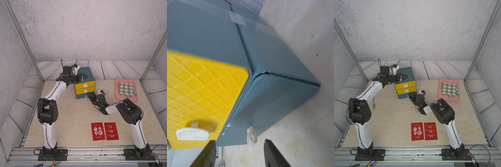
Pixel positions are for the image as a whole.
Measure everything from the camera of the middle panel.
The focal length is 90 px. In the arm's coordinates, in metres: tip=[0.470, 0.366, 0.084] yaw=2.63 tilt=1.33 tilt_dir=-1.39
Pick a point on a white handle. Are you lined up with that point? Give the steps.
White handle: pixel (251, 135)
Spot straight below the gripper: (291, 140)
Error right in the picture ≈ -0.021 m
Error up in the picture ≈ 0.004 m
Picture right, in the arm's axes = (cos(yaw), sin(yaw)) = (cos(2.63), sin(2.63)) = (-0.872, 0.490)
Picture up, in the arm's axes = (-sin(yaw), cos(yaw)) = (-0.490, -0.872)
Move = error right × picture right + error up × picture up = -0.021 × (-0.872, 0.490) + 0.004 × (-0.490, -0.872) = (0.016, -0.014) m
Goal = tip + move = (0.470, 0.366) + (0.016, -0.014) = (0.486, 0.352) m
Length of the move = √(0.016² + (-0.014)²) = 0.021 m
Lined up (within 0.02 m)? 0.021 ≥ 0.02, so no
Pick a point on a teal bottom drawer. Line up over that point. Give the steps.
Teal bottom drawer: pixel (275, 104)
Spot straight below the gripper: (291, 140)
Error right in the picture ≈ 0.022 m (measured parallel to the ground, though from here the point appears left of the landing spot)
Error up in the picture ≈ 0.034 m
Picture right, in the arm's axes = (cos(yaw), sin(yaw)) = (cos(2.63), sin(2.63)) = (-0.872, 0.490)
Picture up, in the arm's axes = (-sin(yaw), cos(yaw)) = (-0.490, -0.872)
Move = error right × picture right + error up × picture up = 0.022 × (-0.872, 0.490) + 0.034 × (-0.490, -0.872) = (-0.036, -0.019) m
Goal = tip + move = (0.470, 0.366) + (-0.036, -0.019) = (0.434, 0.347) m
Length of the move = √((-0.036)² + (-0.019)²) = 0.041 m
Lined up to begin with (within 0.02 m)? 0.041 ≥ 0.02, so no
